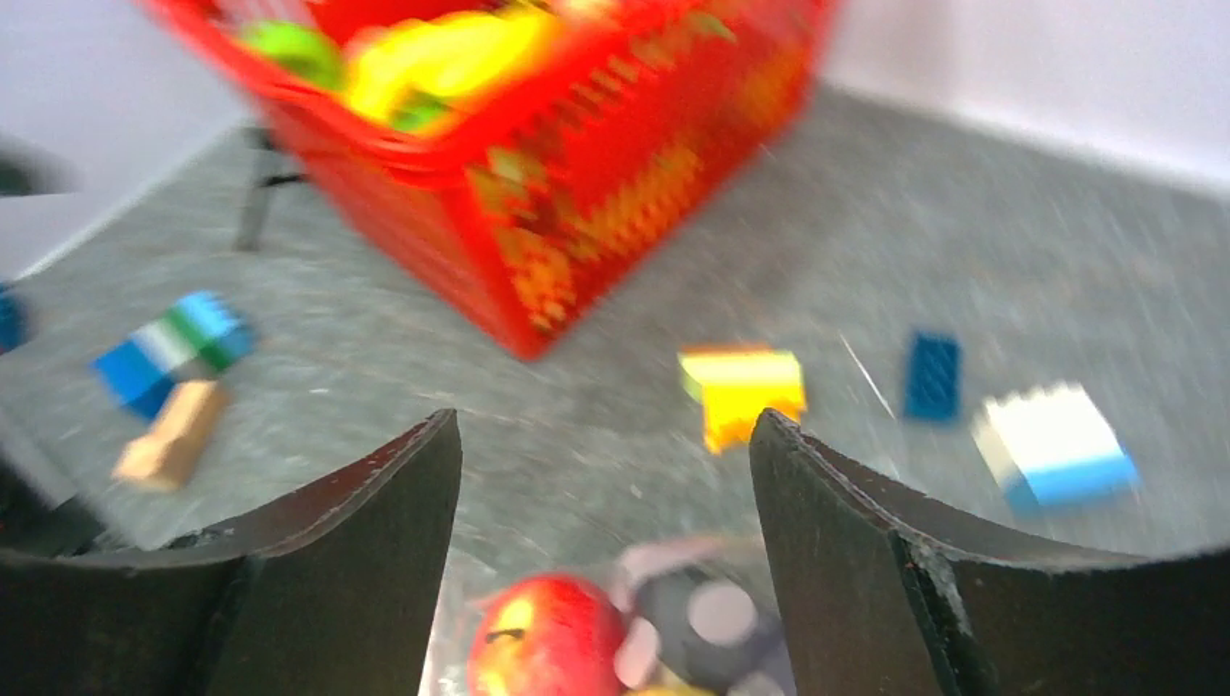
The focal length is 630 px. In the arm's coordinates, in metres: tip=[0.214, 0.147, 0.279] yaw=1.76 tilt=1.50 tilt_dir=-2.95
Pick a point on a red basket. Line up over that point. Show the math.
Red basket: at (518, 206)
Going straight down, the gripper lands at: (644, 590)
Error right in the picture ~ -0.062 m
Error up in the picture ~ 0.197 m
Picture right, in the arm's axes = (cos(yaw), sin(yaw)) = (cos(1.76), sin(1.76)) = (-0.188, 0.982)
Picture up, in the arm's axes = (-sin(yaw), cos(yaw)) = (-0.982, -0.188)
Move = error right * picture right + error up * picture up = -0.062 * (-0.188, 0.982) + 0.197 * (-0.982, -0.188) = (-0.182, -0.098) m
New position = tip + move = (0.214, 0.147) + (-0.182, -0.098) = (0.032, 0.049) m
Distance to move = sqrt((-0.182)**2 + (-0.098)**2) = 0.207 m
Lined up before moving (within 0.02 m)? 0.207 >= 0.02, so no
